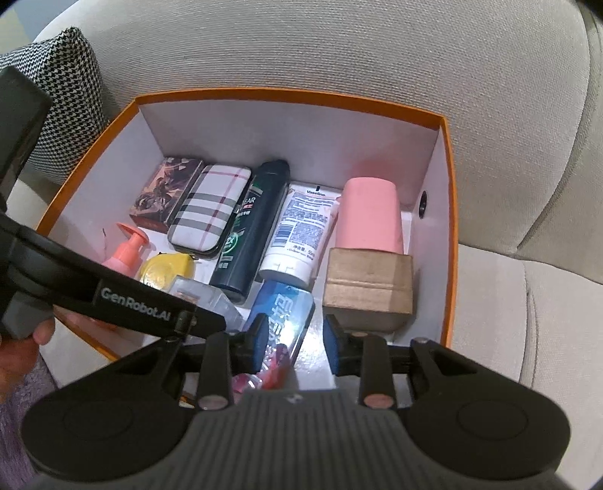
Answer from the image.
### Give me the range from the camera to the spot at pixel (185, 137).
Somewhere near 256 mm.

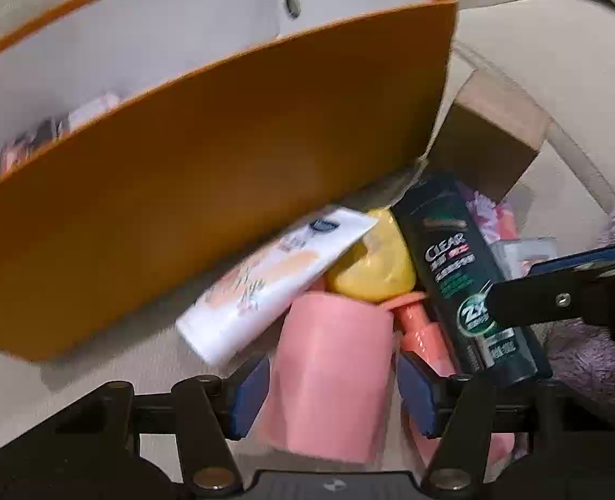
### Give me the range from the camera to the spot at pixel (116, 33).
Somewhere near 266 mm.

